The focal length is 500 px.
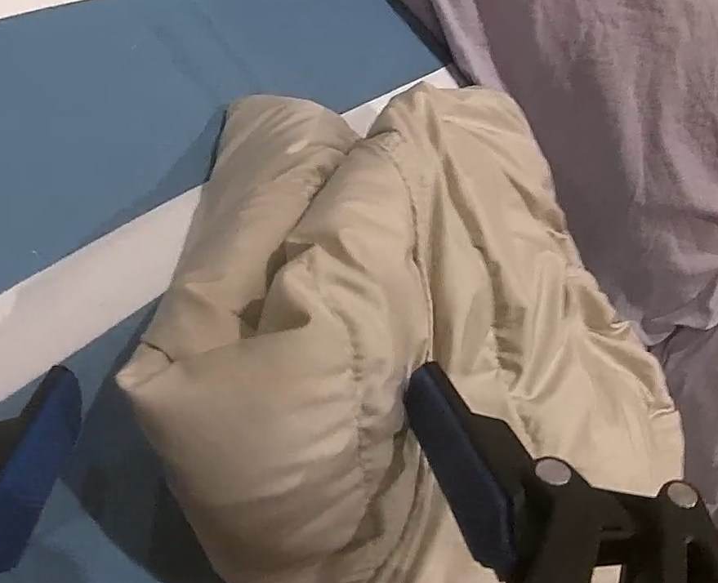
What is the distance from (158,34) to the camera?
0.629 ft

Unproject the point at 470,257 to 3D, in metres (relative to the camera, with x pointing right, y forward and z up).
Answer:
(0.035, 0.157, 0.010)

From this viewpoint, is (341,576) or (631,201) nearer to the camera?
(341,576)

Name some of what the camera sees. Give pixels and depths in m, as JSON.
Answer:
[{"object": "beige quilted puffer jacket", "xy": [412, 284], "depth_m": 0.127}]

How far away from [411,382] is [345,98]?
0.208 metres

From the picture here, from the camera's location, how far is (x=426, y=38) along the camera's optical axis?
0.386m

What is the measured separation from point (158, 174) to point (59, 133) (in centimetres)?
4.1

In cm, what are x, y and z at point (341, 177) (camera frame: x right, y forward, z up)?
(-0.4, 13.5, 3.1)

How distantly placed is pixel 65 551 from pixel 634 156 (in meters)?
0.474

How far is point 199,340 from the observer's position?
0.108 metres

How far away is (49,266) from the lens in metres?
0.136

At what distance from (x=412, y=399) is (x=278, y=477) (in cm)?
3.5

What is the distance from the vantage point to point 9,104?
135mm

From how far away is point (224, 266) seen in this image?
121 millimetres

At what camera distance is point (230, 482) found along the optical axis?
9.6 centimetres

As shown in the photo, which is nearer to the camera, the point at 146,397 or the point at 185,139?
the point at 146,397

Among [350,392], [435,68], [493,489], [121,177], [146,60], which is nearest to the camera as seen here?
[493,489]

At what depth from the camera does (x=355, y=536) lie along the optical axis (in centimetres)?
11.0
